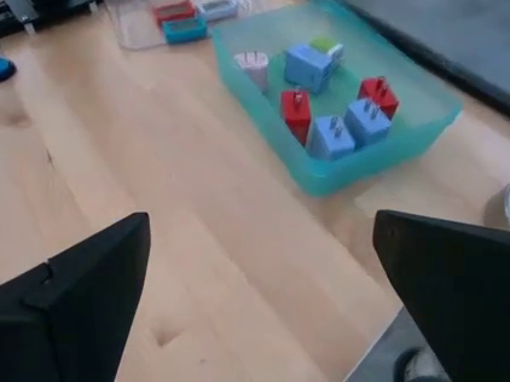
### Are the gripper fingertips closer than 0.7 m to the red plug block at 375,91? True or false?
True

